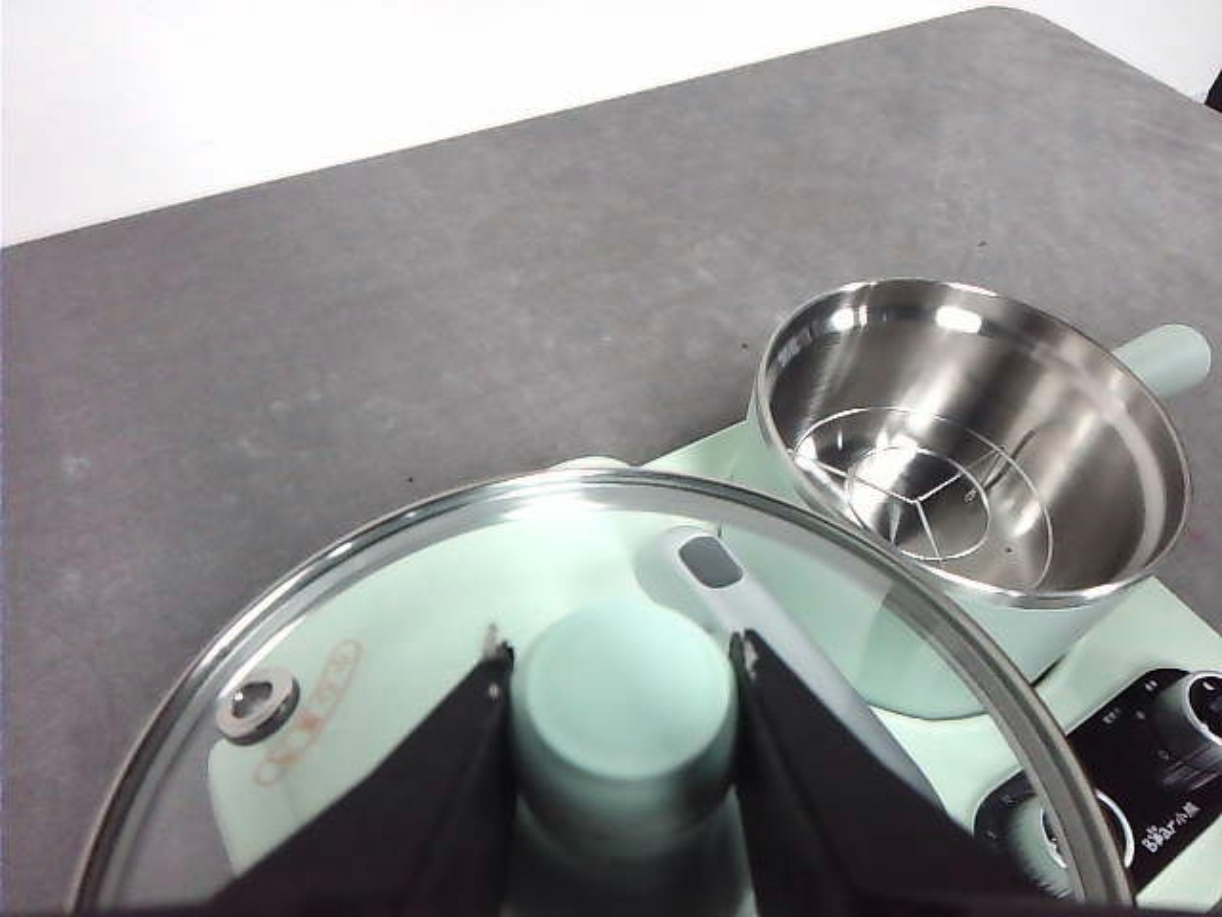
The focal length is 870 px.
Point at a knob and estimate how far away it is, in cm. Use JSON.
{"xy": [1186, 715], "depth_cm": 32.5}
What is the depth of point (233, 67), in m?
0.548
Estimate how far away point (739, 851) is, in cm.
11.4
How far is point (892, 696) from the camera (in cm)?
31.4
